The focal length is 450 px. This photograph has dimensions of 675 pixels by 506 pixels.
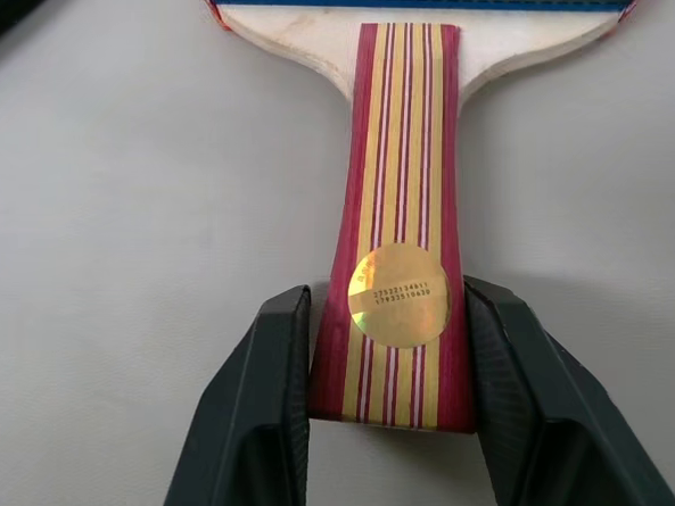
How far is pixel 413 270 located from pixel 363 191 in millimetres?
21

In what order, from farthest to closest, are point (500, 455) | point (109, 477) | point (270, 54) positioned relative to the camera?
point (270, 54) → point (109, 477) → point (500, 455)

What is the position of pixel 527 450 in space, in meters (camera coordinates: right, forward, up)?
(0.027, 0.062, -0.028)

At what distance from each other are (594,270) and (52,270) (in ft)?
0.430

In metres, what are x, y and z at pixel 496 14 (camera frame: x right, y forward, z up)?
(0.043, 0.122, 0.065)

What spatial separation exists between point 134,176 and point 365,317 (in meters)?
0.077

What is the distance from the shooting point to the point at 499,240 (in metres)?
0.107

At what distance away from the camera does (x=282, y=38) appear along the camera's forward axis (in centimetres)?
12.5

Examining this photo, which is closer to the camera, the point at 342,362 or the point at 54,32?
the point at 342,362

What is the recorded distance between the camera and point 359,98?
0.104 meters

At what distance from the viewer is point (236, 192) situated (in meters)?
0.116

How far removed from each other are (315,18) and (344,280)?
0.083 meters

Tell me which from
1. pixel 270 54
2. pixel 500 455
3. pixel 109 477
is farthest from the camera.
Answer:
pixel 270 54

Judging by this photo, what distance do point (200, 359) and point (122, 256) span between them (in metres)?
0.034

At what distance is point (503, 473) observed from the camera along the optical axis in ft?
0.220

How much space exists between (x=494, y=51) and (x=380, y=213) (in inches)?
2.32

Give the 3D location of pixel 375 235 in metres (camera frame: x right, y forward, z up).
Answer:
(0.007, 0.089, 0.003)

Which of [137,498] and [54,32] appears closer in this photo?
[137,498]

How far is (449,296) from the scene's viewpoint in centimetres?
8.3

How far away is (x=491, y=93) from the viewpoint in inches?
4.75

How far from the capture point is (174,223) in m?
0.114

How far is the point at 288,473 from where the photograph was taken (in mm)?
63

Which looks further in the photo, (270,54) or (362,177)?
(270,54)
